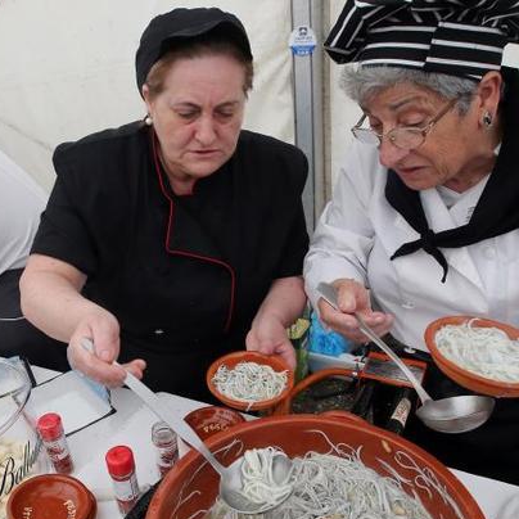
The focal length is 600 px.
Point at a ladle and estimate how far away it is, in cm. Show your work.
Pixel: (195, 442)
Endpoints: (82, 344), (278, 504)
Size in pixels = √((278 − 82)² + (504 − 344)²) = 253 px
Real size ≈ 32.6 cm
Depth = focal length × real size / size in pixels = 600 × 32.6 / 253 = 77.3 cm
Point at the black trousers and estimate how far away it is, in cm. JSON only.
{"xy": [497, 438], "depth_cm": 108.4}
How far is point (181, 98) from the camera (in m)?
0.93
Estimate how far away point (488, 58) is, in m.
0.80
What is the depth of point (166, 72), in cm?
93.2
